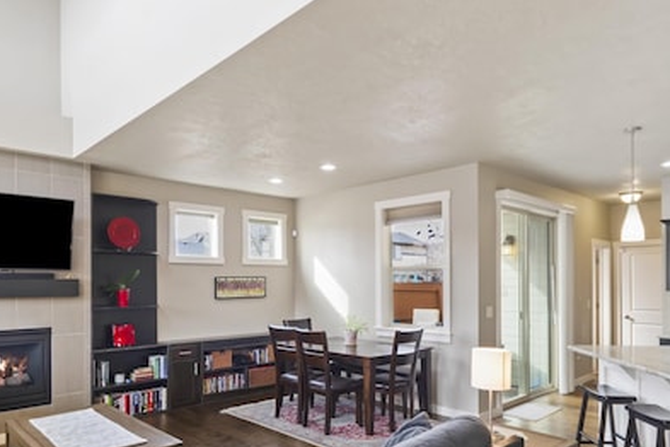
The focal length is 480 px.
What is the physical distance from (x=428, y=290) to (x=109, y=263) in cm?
365

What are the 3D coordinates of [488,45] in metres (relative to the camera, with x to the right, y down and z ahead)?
(0.80, -0.91, 2.65)

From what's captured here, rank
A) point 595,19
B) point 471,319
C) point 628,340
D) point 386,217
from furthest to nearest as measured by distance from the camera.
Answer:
point 628,340
point 386,217
point 471,319
point 595,19

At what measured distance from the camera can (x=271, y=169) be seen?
5.35 m

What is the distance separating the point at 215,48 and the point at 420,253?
3.55 metres

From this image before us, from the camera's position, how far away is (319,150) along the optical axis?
462cm

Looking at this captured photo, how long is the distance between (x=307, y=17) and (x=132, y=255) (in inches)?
159

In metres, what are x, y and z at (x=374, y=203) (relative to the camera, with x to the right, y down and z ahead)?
(0.48, -0.22, 6.04)

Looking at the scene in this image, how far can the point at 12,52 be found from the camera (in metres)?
4.17

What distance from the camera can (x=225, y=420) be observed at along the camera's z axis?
4.74 m

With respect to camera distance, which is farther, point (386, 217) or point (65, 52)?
point (386, 217)

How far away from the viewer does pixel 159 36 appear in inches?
129

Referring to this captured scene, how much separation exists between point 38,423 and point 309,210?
4.55 m

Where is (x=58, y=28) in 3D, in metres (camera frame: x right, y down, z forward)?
(-2.44, -1.70, 4.34)

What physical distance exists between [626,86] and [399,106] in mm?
1413

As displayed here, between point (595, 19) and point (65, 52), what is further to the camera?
point (65, 52)

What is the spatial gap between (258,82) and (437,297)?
11.0 feet

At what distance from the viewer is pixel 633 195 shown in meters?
4.11

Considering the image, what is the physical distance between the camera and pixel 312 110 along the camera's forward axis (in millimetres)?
3541

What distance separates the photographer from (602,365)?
421cm

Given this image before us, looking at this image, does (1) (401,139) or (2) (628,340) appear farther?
(2) (628,340)

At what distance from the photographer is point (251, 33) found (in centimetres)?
253

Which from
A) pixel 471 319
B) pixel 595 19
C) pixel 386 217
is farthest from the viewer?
pixel 386 217
